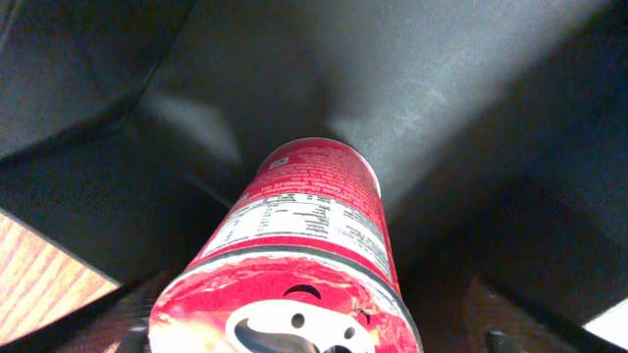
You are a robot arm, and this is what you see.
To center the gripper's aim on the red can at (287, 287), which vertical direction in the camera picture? up
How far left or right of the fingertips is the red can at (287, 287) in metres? left 0.005 m
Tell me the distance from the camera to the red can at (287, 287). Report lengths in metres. around 0.068 m
